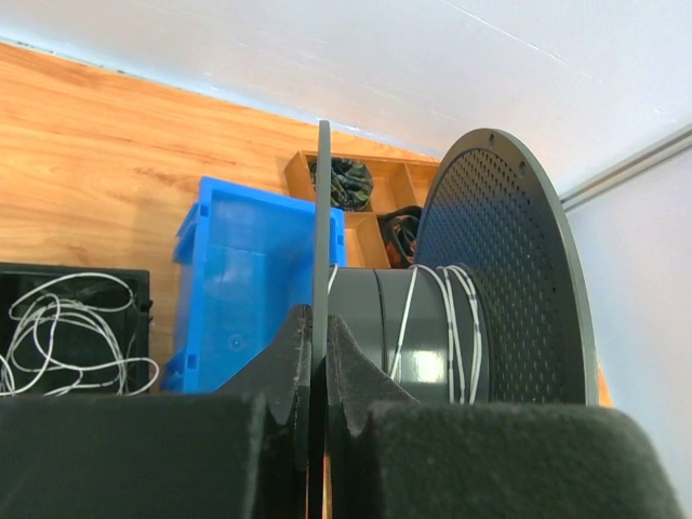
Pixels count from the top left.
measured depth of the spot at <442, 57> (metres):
0.616
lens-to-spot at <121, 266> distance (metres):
0.465
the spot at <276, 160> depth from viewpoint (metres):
0.624
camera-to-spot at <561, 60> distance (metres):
0.645
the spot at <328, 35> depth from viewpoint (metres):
0.562
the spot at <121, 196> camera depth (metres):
0.493
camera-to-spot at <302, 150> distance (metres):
0.596
